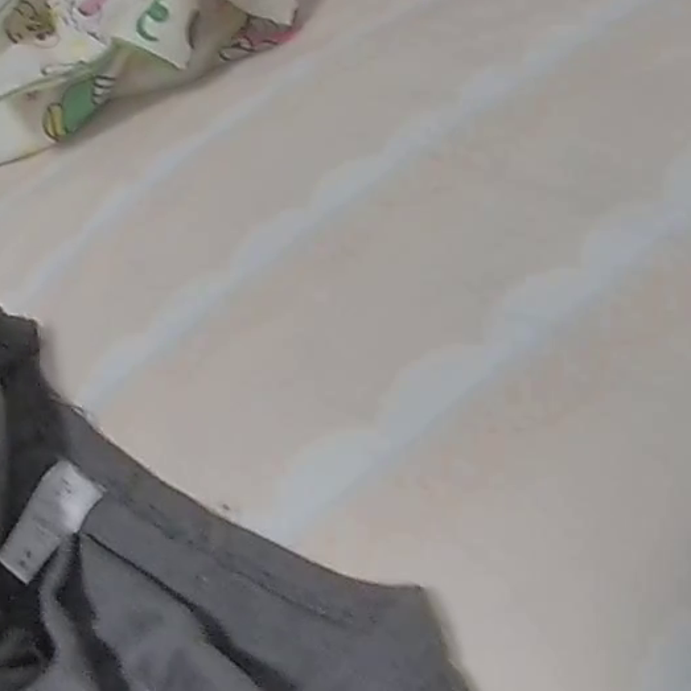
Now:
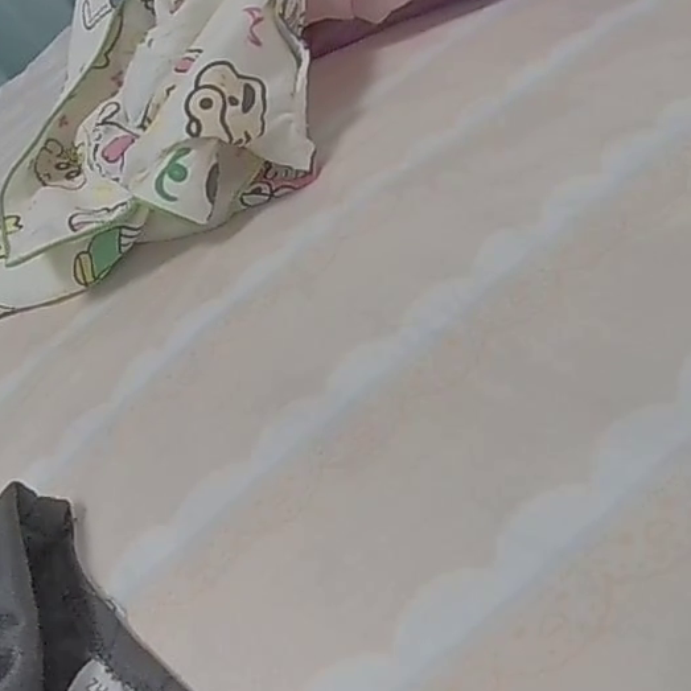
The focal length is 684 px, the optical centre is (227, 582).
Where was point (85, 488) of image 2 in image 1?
[54, 311]
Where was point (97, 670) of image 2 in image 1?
[66, 471]
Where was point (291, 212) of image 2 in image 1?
[271, 61]
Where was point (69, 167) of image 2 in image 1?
[41, 27]
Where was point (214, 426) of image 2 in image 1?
[191, 242]
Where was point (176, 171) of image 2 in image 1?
[157, 12]
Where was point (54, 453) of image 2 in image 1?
[22, 285]
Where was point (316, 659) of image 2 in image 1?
[299, 435]
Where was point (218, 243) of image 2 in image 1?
[196, 91]
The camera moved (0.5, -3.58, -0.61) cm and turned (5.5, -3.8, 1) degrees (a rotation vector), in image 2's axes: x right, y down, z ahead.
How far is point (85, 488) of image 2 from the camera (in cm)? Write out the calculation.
In image 1: (54, 311)
Lens distortion: too large to triangulate
Depth: about 23.3 cm
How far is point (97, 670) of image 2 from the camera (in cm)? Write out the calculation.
In image 1: (66, 471)
Lens distortion: small
With the camera's turn undone = (66, 471) rotated by (-5.5, 3.8, -1) degrees = (113, 541)
Disparity in y = 541 - 670 = -129 px
Pixels from centre = 541 - 582 = -41 px
Depth = (focal length * move down - pixels from centre * move ahead) / disparity = (684 * (-3.58) - (-41) * (-0.61)) / (-129) = (-2448.72 - 25.01) / (-129) = -2473.73 / (-129) = 19.2 cm
